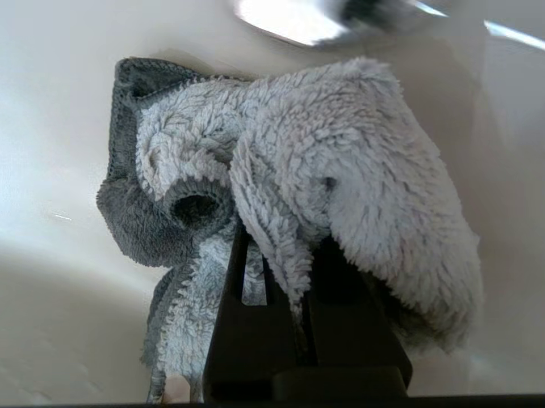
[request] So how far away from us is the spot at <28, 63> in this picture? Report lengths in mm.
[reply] 133 mm from the camera.
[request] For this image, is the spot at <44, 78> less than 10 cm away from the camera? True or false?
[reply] false
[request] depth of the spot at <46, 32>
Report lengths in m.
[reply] It's 0.128 m away.
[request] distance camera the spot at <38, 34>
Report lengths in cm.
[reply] I'd say 12.8 cm.
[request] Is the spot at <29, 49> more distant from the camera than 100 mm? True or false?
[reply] true
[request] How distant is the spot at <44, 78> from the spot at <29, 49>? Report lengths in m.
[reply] 0.011 m
